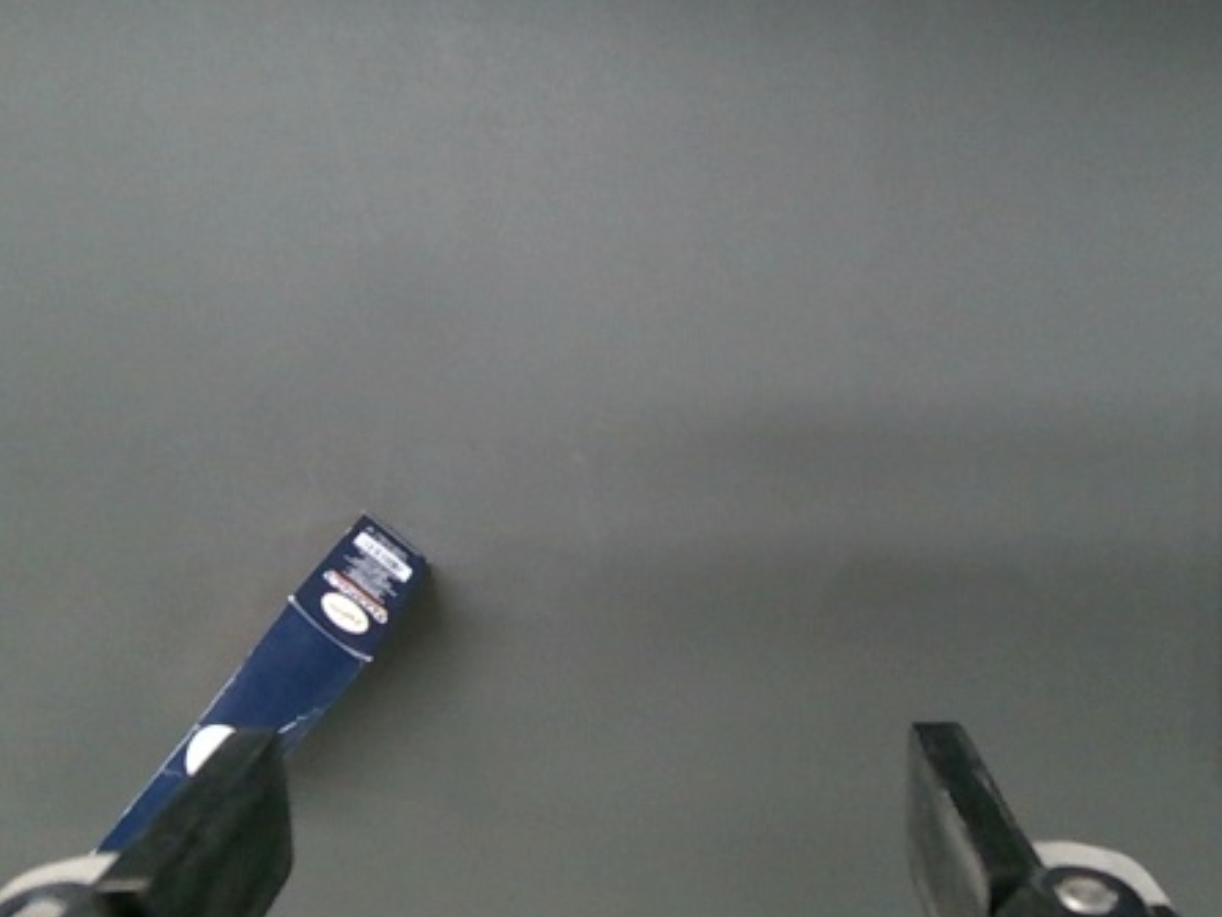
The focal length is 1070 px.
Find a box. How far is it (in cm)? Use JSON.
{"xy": [303, 660], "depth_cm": 49.5}
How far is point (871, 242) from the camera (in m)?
0.538
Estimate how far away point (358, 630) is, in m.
0.505
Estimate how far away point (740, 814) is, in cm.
59.0
